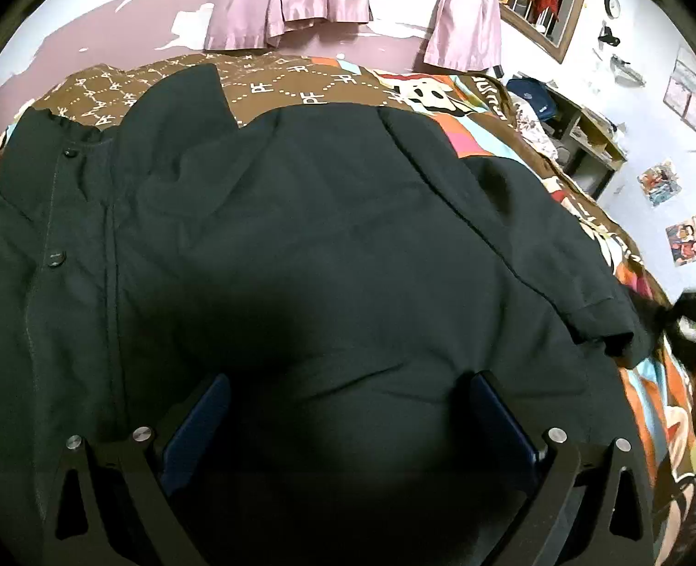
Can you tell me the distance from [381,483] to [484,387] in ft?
0.166

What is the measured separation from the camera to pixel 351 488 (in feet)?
0.253

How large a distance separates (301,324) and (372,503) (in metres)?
0.072

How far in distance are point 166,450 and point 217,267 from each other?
0.077 m

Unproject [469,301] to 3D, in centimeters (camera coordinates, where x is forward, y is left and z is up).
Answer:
(12.2, -5.7, -0.8)

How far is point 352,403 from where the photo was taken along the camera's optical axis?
9.3 cm

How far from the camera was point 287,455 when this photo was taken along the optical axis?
0.085m

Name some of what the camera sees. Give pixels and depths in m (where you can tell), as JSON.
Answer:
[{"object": "black jacket", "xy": [298, 239]}, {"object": "cartoon bedspread", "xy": [492, 106], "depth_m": 0.698}]

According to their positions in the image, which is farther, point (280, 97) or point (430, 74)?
point (430, 74)

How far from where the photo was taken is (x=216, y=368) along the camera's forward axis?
100mm

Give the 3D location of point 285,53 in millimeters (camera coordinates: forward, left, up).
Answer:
(666, 197, 738)

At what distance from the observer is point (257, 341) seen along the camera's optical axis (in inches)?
4.04

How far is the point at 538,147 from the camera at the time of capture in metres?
0.717

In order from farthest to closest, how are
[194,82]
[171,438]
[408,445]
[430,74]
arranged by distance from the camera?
[430,74] > [194,82] > [408,445] > [171,438]

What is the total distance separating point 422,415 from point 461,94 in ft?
3.269

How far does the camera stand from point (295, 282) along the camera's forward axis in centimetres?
11.2

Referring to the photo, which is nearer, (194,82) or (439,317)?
(439,317)

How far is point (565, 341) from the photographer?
0.123 m
